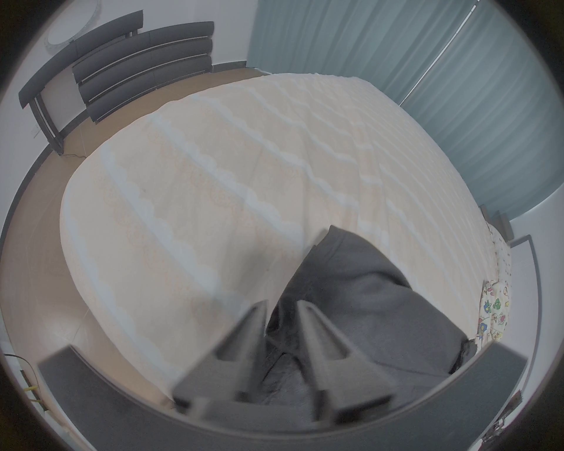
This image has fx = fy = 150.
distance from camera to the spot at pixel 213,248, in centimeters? 11.2cm.
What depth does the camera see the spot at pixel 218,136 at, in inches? 6.1in.
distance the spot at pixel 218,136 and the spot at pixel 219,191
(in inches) 3.1in.
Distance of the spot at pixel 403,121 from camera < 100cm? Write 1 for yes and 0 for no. 1
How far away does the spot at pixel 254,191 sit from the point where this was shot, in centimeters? 14.2cm.
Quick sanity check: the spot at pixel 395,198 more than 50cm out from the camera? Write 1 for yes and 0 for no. 0
